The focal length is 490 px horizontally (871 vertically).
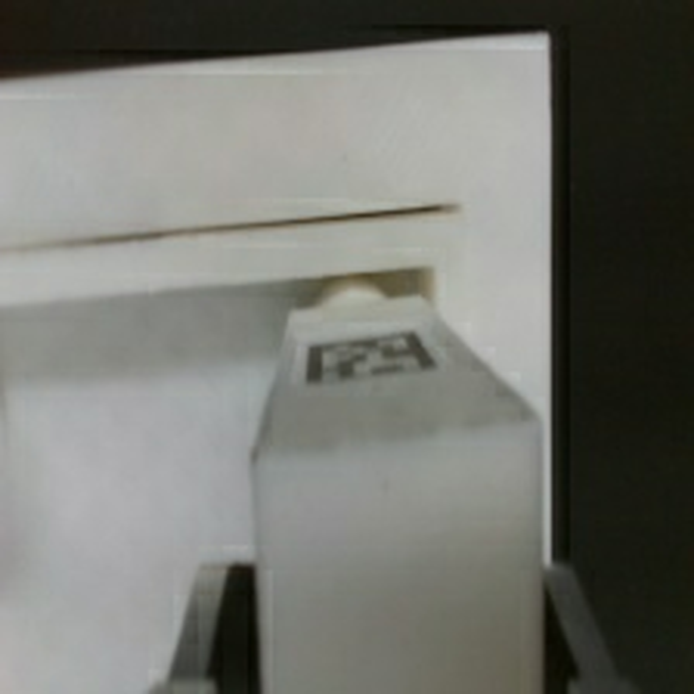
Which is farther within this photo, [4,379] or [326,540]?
[4,379]

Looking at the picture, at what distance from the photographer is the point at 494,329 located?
0.113 m

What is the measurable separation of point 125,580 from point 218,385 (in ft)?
0.147

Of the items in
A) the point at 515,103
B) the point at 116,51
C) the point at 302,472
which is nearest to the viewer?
the point at 302,472

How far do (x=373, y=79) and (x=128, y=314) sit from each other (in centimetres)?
8.0

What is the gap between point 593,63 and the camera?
13.5 centimetres

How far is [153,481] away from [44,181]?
5.7 cm

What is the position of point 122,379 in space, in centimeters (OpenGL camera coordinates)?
(-6.6, -0.6, -14.2)

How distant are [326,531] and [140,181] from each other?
2.91 inches

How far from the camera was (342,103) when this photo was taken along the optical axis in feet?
0.355

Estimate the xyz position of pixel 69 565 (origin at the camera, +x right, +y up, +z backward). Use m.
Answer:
(-0.085, -0.038, -0.147)

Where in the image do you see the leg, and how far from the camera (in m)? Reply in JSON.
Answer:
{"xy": [395, 497], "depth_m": 0.061}

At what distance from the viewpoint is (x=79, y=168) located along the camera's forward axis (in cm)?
10.9

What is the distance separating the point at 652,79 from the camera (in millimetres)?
136

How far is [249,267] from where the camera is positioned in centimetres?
11.2

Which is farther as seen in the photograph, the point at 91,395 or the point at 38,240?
the point at 91,395

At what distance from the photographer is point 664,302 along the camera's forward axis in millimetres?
142

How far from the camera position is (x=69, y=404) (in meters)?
0.142
